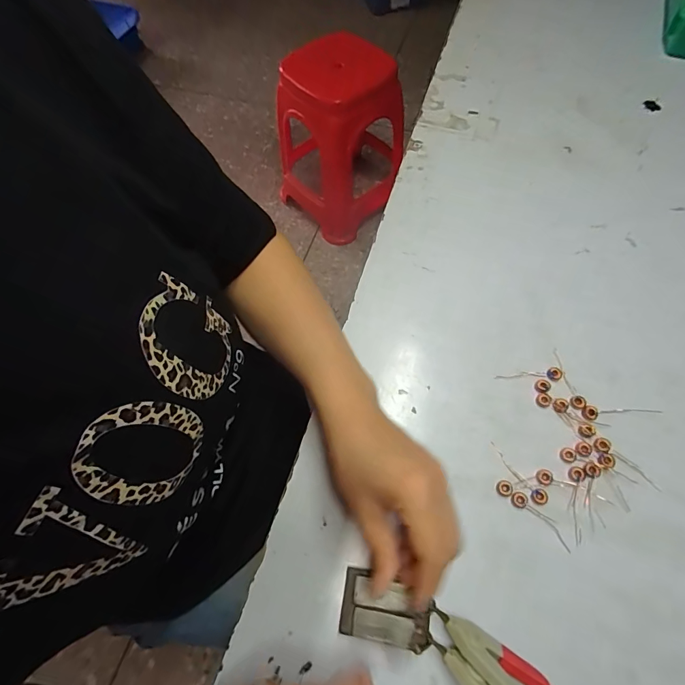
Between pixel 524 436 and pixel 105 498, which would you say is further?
pixel 524 436

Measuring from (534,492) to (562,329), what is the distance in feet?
0.555

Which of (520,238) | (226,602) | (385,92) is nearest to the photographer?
(226,602)

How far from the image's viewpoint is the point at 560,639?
0.930 feet

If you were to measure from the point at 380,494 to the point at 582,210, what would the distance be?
1.405ft

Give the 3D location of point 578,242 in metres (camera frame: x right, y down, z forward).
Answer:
(0.273, -0.116, 0.442)

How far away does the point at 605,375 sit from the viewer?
1.215 feet

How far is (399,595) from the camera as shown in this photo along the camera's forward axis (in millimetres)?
282

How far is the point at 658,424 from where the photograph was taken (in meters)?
0.347

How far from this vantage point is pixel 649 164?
1.666ft

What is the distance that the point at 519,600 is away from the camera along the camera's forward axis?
0.963 feet

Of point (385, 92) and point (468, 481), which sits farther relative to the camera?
point (385, 92)

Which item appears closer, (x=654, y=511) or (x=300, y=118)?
(x=654, y=511)

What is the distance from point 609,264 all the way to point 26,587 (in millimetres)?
553

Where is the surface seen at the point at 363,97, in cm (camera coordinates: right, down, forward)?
(5.7, -67.3, 104.9)

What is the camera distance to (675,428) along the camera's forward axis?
0.346 metres

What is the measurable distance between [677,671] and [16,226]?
515 millimetres

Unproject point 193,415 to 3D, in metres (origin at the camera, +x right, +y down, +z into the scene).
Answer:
(-0.090, 0.044, 0.231)

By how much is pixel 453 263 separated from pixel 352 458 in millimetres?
268

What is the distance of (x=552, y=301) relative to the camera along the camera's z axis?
1.336 ft

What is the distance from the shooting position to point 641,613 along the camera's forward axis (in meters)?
0.290

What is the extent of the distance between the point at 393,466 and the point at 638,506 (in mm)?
236

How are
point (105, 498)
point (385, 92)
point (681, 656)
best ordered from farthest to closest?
point (385, 92), point (681, 656), point (105, 498)
